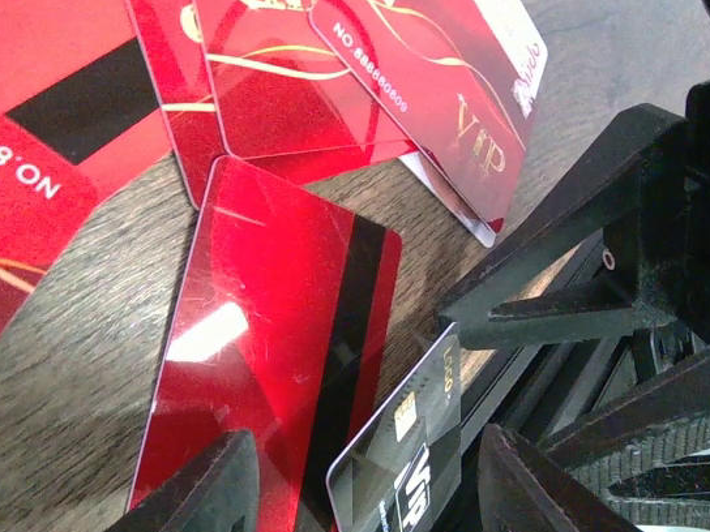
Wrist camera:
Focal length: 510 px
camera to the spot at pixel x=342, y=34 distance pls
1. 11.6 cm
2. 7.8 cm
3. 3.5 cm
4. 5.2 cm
1
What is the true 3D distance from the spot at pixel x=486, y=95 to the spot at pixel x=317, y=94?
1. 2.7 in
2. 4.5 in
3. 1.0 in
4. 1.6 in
1
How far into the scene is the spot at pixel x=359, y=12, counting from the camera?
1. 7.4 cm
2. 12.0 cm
2
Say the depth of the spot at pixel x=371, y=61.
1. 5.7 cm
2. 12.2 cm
2
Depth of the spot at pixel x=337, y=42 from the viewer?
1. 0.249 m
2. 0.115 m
2
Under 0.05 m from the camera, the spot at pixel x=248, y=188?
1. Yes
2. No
2
